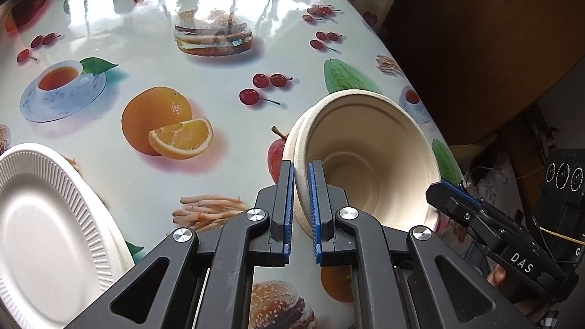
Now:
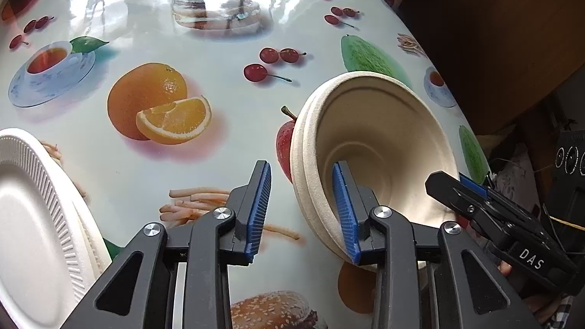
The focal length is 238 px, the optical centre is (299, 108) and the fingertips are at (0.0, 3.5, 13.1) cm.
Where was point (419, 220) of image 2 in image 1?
[395, 224]
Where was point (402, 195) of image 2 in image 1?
[387, 200]
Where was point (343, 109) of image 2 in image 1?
[334, 124]
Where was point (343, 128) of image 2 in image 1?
[333, 141]
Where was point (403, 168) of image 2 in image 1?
[389, 176]
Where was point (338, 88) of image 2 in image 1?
[329, 105]
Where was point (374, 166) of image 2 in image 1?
[362, 174]
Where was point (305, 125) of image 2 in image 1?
[297, 140]
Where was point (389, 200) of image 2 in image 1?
[375, 205]
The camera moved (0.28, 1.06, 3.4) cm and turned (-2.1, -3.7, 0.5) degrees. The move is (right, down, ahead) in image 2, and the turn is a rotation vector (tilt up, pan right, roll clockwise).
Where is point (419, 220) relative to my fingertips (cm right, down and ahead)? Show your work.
Same point in image 1: (395, 224)
Lens distortion: too large to triangulate
Estimated depth ≈ 14.1 cm
Right of the camera ≈ 8.6 cm
Down from the camera ≈ 8.1 cm
From the fingertips = (right, down, depth) - fingertips = (8.6, 8.1, 14.1) - (0.0, 3.5, 13.1) = (8.6, 4.6, 1.0) cm
Between the fingers? no
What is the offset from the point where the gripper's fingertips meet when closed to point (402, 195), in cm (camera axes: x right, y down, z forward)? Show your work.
Same point in image 1: (387, 200)
Lens distortion: too large to triangulate
Estimated depth ≈ 16.4 cm
Right of the camera ≈ 8.1 cm
Down from the camera ≈ 6.8 cm
From the fingertips = (right, down, depth) - fingertips = (8.1, 6.8, 16.4) - (0.0, 3.5, 13.1) = (8.1, 3.3, 3.3) cm
Between the fingers? no
